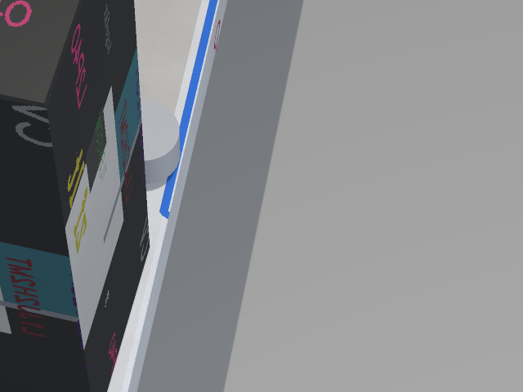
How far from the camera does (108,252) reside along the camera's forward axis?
1.792ft

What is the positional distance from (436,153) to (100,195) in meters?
1.055

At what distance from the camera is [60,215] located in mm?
462

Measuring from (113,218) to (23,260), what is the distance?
0.055 meters

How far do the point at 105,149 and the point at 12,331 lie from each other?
7.5cm

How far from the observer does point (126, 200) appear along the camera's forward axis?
0.560 metres

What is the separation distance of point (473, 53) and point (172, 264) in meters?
0.356

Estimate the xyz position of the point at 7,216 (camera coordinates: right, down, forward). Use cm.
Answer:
(-7.0, 0.6, 47.0)

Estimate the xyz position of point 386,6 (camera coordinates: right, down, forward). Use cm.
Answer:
(11.8, -18.0, 162.3)

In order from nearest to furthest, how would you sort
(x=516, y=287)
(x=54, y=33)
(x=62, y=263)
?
(x=54, y=33) → (x=62, y=263) → (x=516, y=287)

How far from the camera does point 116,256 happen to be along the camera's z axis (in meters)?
0.564

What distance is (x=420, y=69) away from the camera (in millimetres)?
1590

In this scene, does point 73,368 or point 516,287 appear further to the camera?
point 516,287

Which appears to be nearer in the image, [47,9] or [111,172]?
[47,9]

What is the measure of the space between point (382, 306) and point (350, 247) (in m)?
0.063

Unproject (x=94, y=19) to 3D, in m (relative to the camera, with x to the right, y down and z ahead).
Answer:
(-0.044, -0.046, 0.448)

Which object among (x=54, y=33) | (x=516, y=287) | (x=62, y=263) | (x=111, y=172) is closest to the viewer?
(x=54, y=33)

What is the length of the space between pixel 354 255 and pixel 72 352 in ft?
3.150

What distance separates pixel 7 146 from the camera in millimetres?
435

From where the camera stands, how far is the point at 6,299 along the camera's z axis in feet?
1.702

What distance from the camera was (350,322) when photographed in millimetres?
1461

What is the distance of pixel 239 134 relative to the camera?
5.085 feet
